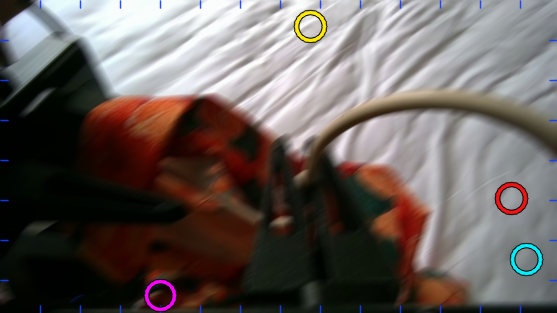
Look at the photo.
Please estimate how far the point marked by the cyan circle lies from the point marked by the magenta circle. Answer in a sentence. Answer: The actual distance between the point marked by the cyan circle and the point marked by the magenta circle is close to 57.7 cm.
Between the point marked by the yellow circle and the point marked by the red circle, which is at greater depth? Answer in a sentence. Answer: Between the point marked by the red circle and the point marked by the yellow circle, the one that lies farther from the camera is the point marked by the yellow circle.
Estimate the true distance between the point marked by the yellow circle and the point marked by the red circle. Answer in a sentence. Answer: The segment joining the point marked by the yellow circle and the point marked by the red circle has a length of 49.4 cm.
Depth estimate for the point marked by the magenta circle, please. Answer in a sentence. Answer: The z-distance from the camera to the point marked by the magenta circle is 43.3 cm.
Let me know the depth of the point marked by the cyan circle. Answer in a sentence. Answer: Seen from the camera, the point marked by the cyan circle lies at a depth of 43.6 cm.
